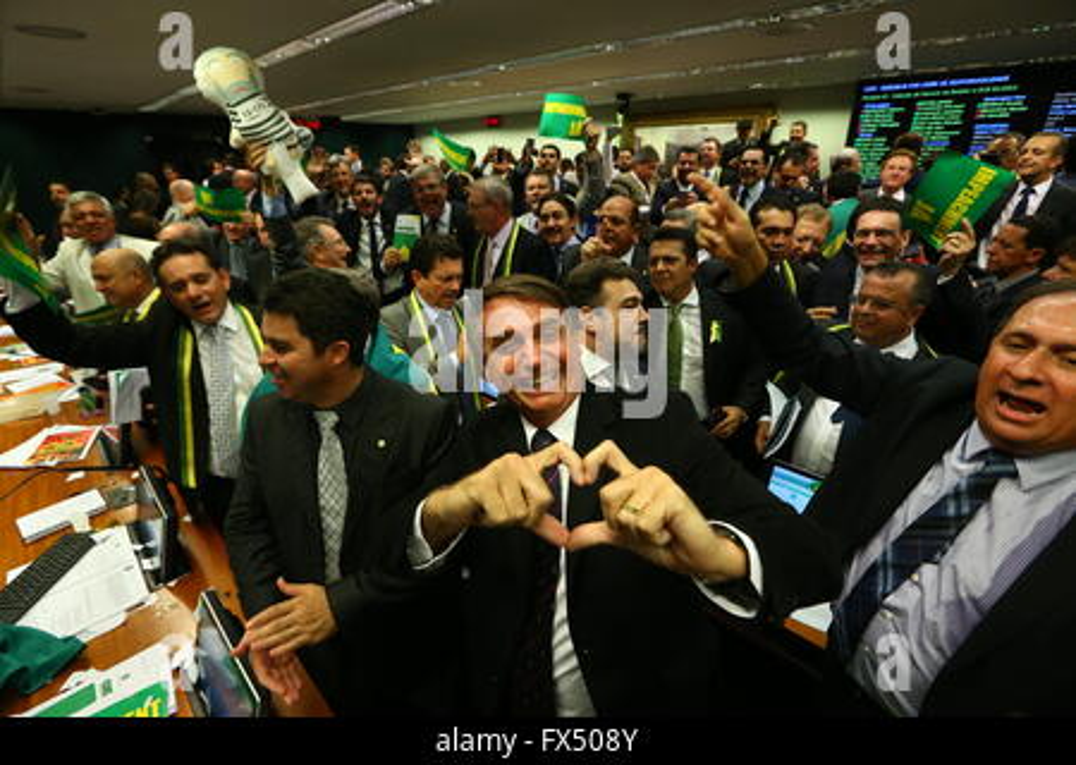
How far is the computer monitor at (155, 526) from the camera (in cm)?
183.7
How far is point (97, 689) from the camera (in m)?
1.381
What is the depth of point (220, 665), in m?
1.256
